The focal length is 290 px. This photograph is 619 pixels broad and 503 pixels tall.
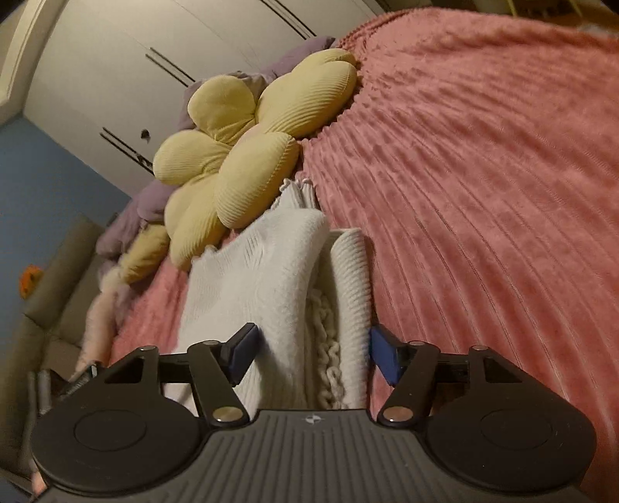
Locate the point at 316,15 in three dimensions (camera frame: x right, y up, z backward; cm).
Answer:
(2.3, 158.3, -135.1)

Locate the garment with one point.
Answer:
(271,279)

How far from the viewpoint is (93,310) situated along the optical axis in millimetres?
853

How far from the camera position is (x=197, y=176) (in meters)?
0.58

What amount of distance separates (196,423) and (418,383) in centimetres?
5.6

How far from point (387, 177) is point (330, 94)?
0.21 m

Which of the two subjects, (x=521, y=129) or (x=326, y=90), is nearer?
(x=521, y=129)

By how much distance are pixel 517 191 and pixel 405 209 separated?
74 mm

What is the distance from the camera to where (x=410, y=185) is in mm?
183

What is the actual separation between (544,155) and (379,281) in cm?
12.7

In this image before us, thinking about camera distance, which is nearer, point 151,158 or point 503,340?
point 503,340

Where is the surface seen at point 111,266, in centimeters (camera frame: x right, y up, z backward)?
(-91.2, -1.8, -107.8)

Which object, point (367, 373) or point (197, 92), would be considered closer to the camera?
point (367, 373)

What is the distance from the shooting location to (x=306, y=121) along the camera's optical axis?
1.171 ft

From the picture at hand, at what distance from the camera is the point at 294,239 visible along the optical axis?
17.0 centimetres

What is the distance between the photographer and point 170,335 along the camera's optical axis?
1.377ft

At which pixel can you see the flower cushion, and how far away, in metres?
[240, 155], 0.385 metres

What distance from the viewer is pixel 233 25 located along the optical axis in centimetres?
136.5

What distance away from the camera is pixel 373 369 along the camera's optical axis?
0.457 ft
